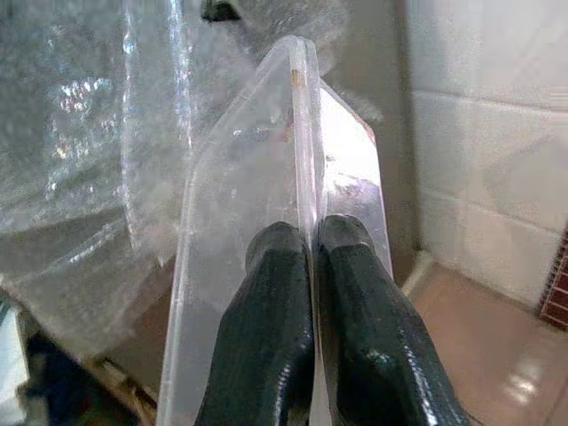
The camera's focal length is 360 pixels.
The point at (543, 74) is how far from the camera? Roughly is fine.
44 cm
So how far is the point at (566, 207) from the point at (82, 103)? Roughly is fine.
63 cm
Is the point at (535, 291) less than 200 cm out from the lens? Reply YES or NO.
YES
